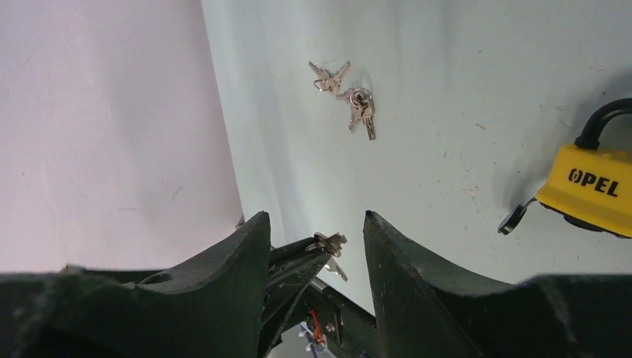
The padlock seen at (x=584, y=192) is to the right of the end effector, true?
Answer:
Yes.
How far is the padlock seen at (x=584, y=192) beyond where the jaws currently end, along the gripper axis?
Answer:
Approx. 1.8 centimeters.
